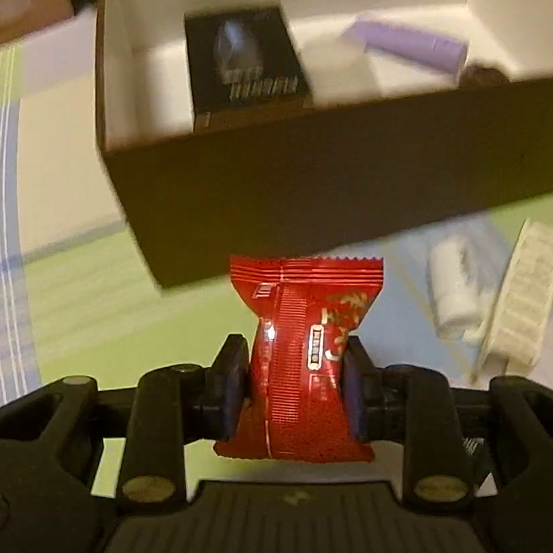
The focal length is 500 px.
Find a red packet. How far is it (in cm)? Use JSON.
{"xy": [307, 305], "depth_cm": 14.7}
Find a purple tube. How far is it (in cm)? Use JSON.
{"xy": [437, 51], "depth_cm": 38.1}
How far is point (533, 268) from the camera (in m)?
0.240
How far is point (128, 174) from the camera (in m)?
0.198
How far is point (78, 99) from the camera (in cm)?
37.9
